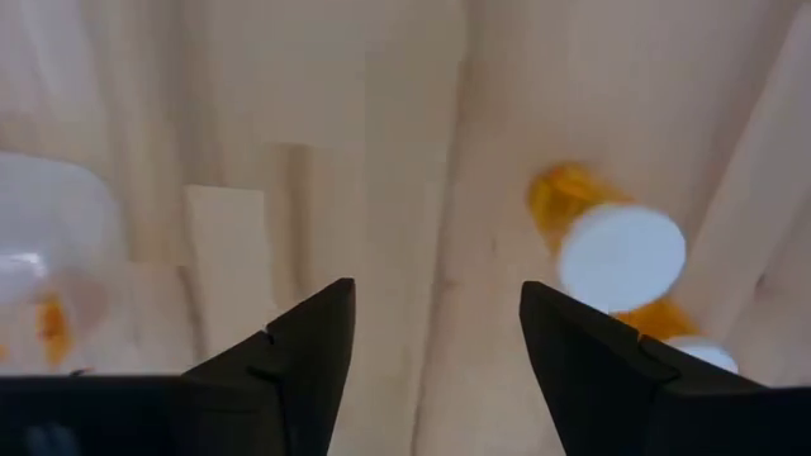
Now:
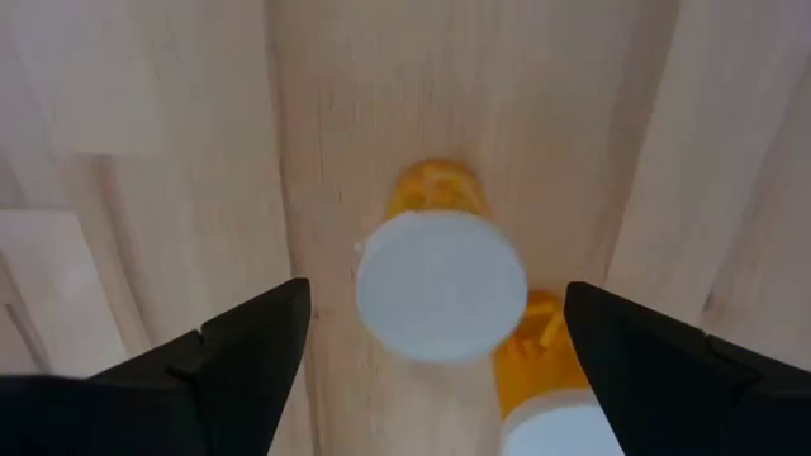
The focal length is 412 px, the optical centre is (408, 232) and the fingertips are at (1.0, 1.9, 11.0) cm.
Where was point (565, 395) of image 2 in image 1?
[686, 339]
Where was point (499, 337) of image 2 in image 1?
[660, 295]
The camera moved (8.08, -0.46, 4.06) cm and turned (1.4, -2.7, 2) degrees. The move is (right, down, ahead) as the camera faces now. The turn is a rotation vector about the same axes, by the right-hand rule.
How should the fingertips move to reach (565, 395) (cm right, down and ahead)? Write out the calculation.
Same point in image 1: (686, 339)
Lens distortion: small
With the camera's turn undone = (686, 339) rotated by (-1.4, 2.7, -2) degrees = (721, 343)
Parallax in x = 721 - 565 = 156 px
Pixels from centre = 721 - 408 = 313 px
Depth = (focal length · move right - pixels from centre · move ahead) / parallax = (412 · 8.08 - 313 · 4.06) / 156 = (3328.96 - 1270.78) / 156 = 2058.18 / 156 = 13.2 cm
Right of the camera = (x - centre x) · depth / focal length = (565 - 408) · 13.2 / 412 = 5.0 cm
Down from the camera = (y - centre y) · depth / focal length = (395 - 232) · 13.2 / 412 = 5.2 cm
From the fingertips = (right, down, depth) - fingertips = (5.0, 5.2, 13.2) - (1.0, 1.9, 11.0) = (4.0, 3.3, 2.2) cm
Between the fingers? no
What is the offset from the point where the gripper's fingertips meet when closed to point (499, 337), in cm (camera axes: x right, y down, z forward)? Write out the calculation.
Same point in image 1: (660, 295)
Lens distortion: small
With the camera's turn undone = (660, 295) rotated by (-1.4, 2.7, -2) degrees = (691, 298)
Parallax in x = 691 - 499 = 192 px
Pixels from centre = 691 - 408 = 283 px
Depth = (focal length · move right - pixels from centre · move ahead) / parallax = (412 · 8.08 - 283 · 4.06) / 192 = (3328.96 - 1148.98) / 192 = 2179.98 / 192 = 11.4 cm
Right of the camera = (x - centre x) · depth / focal length = (499 - 408) · 11.4 / 412 = 2.5 cm
Down from the camera = (y - centre y) · depth / focal length = (337 - 232) · 11.4 / 412 = 2.9 cm
From the fingertips = (right, down, depth) - fingertips = (2.5, 2.9, 11.4) - (1.0, 1.9, 11.0) = (1.5, 1.0, 0.4) cm
Between the fingers? maybe
